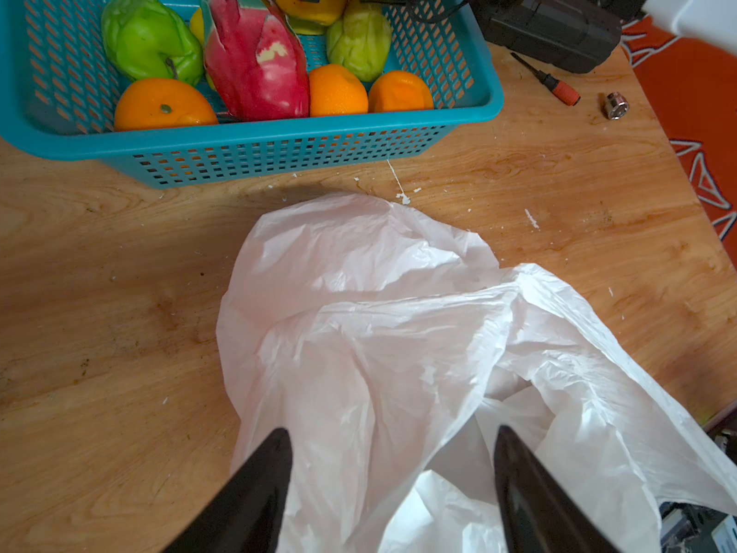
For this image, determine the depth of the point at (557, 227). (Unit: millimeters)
393 mm
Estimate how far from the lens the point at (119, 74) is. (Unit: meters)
0.287 m
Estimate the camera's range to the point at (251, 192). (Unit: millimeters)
306 mm
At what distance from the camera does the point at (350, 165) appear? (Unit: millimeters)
340 mm
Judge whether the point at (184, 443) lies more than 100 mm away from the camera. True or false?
true
